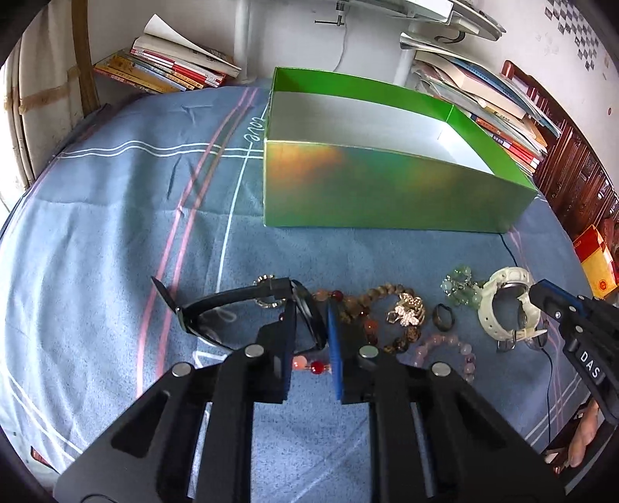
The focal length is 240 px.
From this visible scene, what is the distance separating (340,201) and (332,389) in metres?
0.120

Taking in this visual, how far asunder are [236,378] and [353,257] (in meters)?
0.127

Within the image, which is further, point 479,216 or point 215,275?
point 479,216

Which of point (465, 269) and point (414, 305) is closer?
point (414, 305)

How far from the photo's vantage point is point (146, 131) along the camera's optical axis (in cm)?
24.6

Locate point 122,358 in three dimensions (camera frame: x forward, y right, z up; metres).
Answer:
(0.102, -0.117, -0.071)

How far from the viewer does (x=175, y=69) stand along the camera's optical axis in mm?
294

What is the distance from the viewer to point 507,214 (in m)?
0.186

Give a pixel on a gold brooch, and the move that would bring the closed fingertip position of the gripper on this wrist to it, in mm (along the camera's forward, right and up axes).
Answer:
(406, 314), offset (8, 62, -9)

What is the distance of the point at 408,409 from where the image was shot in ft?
0.159

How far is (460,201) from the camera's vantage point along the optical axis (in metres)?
0.167

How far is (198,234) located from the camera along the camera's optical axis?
165 millimetres

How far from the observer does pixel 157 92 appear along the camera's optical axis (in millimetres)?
322

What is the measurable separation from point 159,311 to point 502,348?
0.261 m

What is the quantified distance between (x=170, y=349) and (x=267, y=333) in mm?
77

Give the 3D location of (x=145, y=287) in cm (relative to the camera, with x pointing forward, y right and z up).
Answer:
(13.3, -11.2, -2.9)

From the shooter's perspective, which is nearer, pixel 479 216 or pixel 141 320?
pixel 141 320

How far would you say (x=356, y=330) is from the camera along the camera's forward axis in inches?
3.50

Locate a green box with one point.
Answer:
(387, 186)
